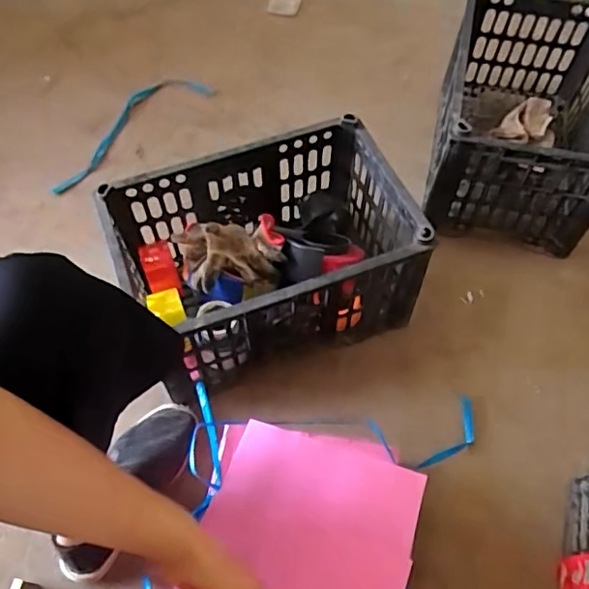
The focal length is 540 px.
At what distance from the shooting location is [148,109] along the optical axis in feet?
3.895

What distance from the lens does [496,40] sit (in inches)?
42.25

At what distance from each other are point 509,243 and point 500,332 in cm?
18.0

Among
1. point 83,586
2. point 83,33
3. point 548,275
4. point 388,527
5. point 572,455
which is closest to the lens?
point 388,527

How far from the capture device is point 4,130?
1187 millimetres

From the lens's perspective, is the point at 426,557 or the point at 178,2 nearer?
the point at 426,557

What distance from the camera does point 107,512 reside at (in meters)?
0.398

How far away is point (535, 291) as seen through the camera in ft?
3.016

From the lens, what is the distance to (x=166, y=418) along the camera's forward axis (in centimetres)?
76.9

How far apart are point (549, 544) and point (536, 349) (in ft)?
0.940

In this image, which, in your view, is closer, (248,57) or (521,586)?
(521,586)

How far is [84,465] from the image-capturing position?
395 mm

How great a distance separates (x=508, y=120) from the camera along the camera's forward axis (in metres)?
1.035

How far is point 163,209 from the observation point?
0.818m

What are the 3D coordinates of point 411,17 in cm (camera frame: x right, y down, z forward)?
(25.5, -60.2, 122.9)

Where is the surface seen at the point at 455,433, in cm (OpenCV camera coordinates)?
(23.1, 20.0, 77.6)

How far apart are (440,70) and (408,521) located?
0.929 metres

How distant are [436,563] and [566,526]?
7.06 inches

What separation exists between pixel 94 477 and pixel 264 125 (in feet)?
3.132

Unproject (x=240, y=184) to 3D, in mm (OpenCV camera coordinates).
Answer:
(-82, -166, 835)

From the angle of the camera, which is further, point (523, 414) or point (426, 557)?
point (523, 414)

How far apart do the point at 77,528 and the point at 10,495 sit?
0.187 feet

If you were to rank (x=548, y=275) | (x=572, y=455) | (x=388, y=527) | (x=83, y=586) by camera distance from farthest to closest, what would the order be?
(x=548, y=275), (x=572, y=455), (x=83, y=586), (x=388, y=527)
